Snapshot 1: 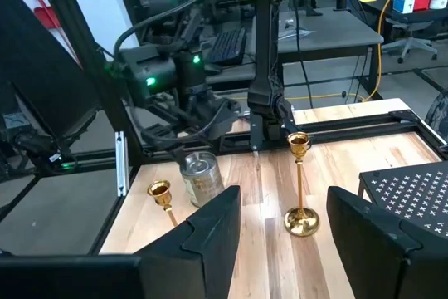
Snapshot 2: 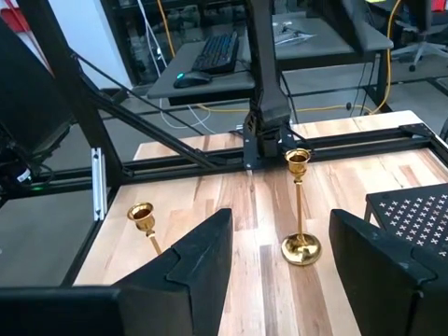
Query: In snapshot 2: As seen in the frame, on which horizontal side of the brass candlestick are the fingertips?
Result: left
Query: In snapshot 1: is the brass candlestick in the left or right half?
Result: right
